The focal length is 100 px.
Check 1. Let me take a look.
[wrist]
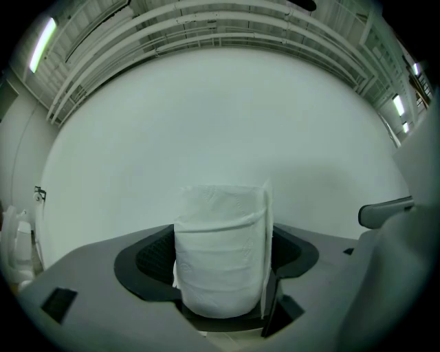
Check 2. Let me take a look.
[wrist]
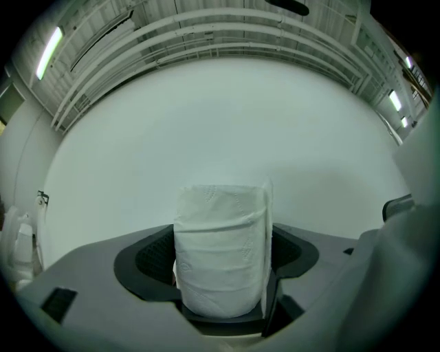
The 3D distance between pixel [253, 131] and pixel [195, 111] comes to 0.17m.
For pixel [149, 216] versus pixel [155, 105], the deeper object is pixel [155, 105].
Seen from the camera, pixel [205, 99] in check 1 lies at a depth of 0.25m.
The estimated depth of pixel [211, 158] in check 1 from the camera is 0.19m.
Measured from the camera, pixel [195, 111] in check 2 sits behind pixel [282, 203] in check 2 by 0.11m.
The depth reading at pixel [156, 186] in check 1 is 0.18m.
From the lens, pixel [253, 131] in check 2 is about 0.22m away.
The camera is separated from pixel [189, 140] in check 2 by 0.22m.
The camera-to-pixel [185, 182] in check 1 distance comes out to 0.18m.
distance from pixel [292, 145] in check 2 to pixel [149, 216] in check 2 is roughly 0.33m
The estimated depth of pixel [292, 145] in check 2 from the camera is 0.20m.
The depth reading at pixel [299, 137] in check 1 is 0.21m.
